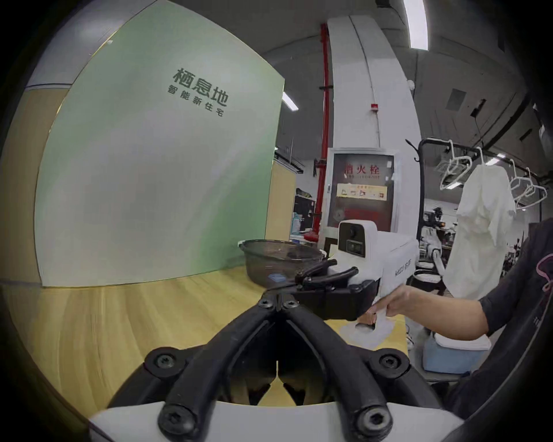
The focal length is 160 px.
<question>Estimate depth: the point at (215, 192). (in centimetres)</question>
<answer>69.6 centimetres</answer>
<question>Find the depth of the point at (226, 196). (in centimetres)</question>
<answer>74.9 centimetres</answer>
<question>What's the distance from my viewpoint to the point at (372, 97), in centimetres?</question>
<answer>133.8 centimetres</answer>
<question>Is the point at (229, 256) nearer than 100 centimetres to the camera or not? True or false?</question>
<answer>True</answer>
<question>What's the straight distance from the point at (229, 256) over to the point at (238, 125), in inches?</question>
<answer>26.8 inches</answer>
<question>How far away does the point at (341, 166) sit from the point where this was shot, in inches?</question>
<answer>54.2 inches</answer>
